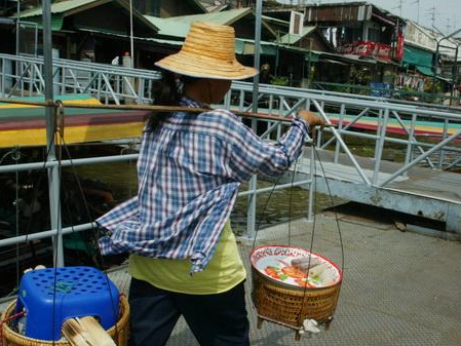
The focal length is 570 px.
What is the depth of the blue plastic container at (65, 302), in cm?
190.1
